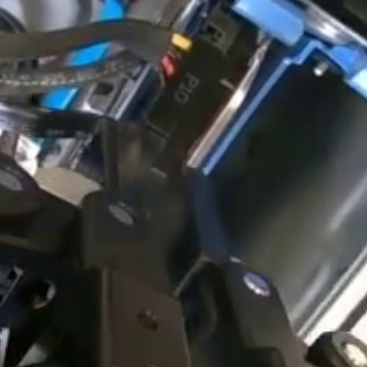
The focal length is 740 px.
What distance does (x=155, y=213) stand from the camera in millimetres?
134

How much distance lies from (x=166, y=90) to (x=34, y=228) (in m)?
0.08

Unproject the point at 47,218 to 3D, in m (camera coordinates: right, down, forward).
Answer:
(-0.022, 0.006, 0.117)

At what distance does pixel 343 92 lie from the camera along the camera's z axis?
264 millimetres

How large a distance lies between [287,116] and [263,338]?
7.61 inches

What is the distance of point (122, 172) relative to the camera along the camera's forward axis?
0.14 metres

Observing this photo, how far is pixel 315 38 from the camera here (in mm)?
200

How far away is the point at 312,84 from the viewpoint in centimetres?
29.5

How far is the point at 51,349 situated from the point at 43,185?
3.6 cm

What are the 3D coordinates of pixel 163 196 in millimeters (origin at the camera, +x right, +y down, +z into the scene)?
(-4, 3, 144)

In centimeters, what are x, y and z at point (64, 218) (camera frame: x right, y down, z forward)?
(-2.0, 0.6, 12.0)

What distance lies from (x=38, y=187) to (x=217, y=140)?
0.286 feet

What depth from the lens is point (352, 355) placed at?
0.12 metres

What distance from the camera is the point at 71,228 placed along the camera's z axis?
0.12 m

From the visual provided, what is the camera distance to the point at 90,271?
0.10m

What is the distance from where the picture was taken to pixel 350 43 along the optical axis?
18.6 cm
